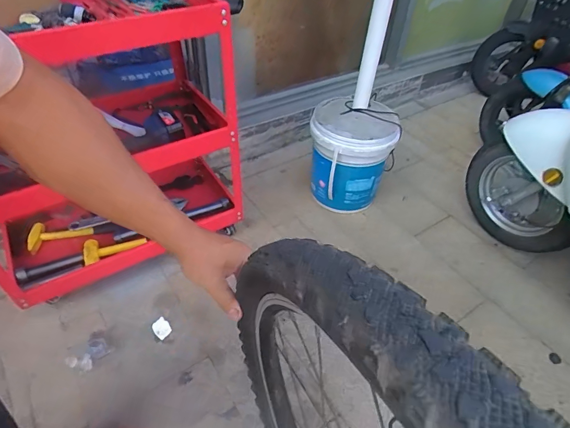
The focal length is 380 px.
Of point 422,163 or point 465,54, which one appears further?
point 465,54

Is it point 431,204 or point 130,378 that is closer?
point 130,378

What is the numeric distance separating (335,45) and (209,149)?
33.45 inches

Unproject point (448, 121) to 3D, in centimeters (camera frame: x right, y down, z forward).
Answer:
(75.4, -42.7, 173.1)

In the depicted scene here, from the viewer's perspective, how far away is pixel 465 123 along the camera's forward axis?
1.702 m

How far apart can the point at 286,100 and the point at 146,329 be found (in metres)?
1.008

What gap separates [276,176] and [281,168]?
40mm

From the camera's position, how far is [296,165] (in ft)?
4.945

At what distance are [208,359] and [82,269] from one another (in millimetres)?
416

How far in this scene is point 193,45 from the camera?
3.688 ft

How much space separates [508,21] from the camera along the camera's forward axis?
5.603 feet

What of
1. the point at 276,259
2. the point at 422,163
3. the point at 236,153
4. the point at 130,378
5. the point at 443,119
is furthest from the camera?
the point at 443,119

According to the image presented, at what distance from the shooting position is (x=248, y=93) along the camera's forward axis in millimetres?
1451

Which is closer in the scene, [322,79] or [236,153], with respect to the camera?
[236,153]

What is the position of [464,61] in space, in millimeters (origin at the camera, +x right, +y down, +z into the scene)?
(875, -743, 1829)

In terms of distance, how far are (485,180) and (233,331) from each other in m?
0.883

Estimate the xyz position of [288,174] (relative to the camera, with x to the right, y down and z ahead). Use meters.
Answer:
(0.016, -0.158, 1.503)

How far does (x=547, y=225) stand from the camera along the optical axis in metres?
1.067

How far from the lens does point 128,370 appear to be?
94.2 centimetres

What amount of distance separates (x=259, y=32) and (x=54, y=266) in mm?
1003

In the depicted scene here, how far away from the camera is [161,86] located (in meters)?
1.169

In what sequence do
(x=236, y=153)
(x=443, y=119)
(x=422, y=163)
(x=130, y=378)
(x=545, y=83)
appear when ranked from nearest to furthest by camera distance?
(x=130, y=378), (x=236, y=153), (x=545, y=83), (x=422, y=163), (x=443, y=119)

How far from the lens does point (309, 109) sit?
5.171 ft
